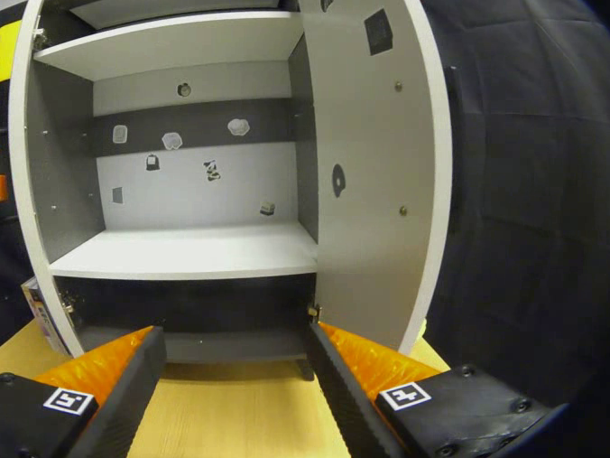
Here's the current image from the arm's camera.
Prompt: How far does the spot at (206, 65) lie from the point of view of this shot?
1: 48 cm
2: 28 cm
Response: 1: 48 cm

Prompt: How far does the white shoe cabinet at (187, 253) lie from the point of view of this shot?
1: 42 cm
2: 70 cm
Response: 1: 42 cm

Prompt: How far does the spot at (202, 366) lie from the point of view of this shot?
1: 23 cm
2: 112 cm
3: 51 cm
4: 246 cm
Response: 3: 51 cm

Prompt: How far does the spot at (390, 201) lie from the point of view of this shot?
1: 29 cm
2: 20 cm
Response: 2: 20 cm

